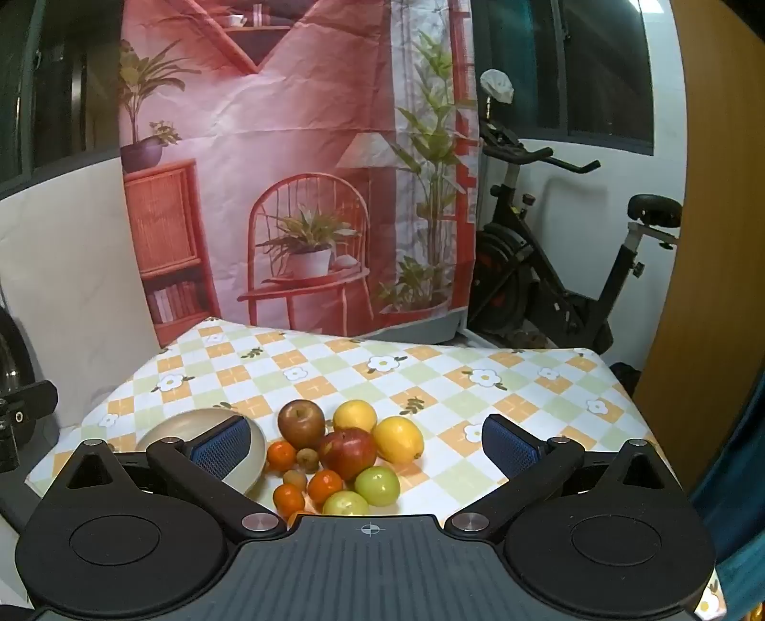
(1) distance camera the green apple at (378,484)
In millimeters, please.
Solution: 348 millimeters
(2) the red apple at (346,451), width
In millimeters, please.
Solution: 64 millimeters
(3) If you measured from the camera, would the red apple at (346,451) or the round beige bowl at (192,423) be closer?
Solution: the red apple
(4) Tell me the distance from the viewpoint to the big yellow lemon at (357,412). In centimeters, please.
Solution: 43.9 centimeters
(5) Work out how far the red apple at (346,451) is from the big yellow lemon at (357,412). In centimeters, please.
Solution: 7.3 centimeters
